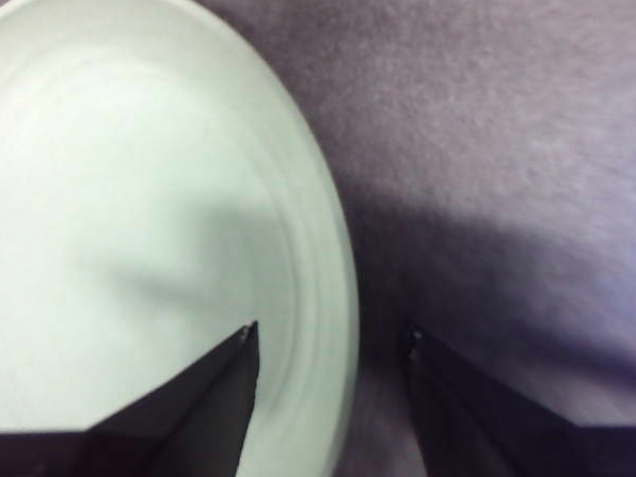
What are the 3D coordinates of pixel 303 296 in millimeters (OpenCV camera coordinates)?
(-4, 16, 135)

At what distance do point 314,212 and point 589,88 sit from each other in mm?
71

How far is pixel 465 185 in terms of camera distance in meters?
0.124

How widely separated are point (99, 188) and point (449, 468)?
0.459 feet

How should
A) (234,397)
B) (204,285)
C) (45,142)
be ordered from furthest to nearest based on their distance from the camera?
(45,142) → (204,285) → (234,397)

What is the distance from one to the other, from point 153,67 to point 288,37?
0.043 meters

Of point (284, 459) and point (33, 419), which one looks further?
point (33, 419)

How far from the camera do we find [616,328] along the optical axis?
0.111 meters

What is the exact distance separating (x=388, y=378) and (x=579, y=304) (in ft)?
0.174

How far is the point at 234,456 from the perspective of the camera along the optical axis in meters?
0.108

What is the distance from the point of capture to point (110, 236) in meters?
0.169

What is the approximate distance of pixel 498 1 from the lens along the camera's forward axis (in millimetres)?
117

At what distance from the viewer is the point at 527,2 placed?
0.373 feet

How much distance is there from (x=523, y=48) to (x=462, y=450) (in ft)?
0.299

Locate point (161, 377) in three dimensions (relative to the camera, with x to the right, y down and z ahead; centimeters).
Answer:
(-5.2, 4.6, 16.4)

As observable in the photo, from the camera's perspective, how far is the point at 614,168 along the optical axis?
109 millimetres

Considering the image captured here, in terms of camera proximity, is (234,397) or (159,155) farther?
(159,155)

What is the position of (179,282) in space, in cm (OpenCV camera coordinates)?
(-4.4, 1.4, 15.6)

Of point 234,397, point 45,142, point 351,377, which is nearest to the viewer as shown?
point 234,397

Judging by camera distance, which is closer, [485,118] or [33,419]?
[485,118]

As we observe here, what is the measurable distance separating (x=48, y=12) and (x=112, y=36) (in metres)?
0.023

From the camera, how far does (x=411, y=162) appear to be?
129mm

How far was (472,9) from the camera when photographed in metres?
0.119
